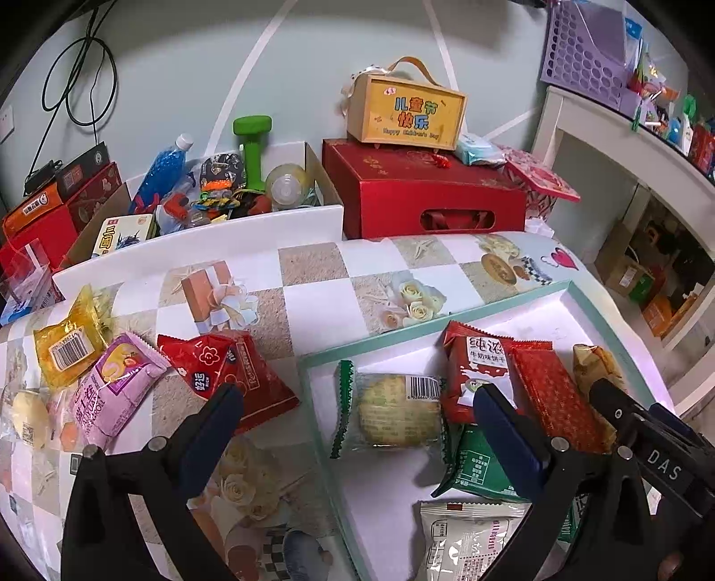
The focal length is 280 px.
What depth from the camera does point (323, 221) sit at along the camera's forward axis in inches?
11.19

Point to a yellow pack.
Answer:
(67, 349)

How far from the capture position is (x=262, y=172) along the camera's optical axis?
1.572 ft

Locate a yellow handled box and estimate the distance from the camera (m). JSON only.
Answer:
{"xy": [407, 112], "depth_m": 0.392}

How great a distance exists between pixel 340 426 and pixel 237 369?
7.3 centimetres

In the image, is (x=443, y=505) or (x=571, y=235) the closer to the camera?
(x=443, y=505)

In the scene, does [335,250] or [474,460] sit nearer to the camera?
[474,460]

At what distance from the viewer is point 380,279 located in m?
0.26

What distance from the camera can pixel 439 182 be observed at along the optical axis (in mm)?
356

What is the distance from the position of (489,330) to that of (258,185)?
45.8 centimetres

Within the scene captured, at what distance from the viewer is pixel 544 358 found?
18.8 cm

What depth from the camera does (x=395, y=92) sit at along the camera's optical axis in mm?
357

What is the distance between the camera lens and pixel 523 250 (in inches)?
12.41

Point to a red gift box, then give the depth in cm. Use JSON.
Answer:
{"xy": [420, 192], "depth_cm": 35.3}

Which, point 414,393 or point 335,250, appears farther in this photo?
point 335,250

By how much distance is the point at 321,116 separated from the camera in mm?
445

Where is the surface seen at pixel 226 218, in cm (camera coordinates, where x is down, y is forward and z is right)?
(-13.5, 37.0, -19.6)

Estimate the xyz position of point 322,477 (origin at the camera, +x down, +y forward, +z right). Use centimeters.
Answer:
(10.6, 14.7, -2.0)

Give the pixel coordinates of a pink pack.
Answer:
(116, 385)

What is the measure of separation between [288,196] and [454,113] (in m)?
0.36

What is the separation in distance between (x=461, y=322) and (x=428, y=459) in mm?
107

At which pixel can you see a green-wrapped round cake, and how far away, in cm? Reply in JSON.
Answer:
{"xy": [393, 416], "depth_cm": 15.2}

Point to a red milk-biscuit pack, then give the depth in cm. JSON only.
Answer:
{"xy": [478, 367], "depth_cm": 16.5}
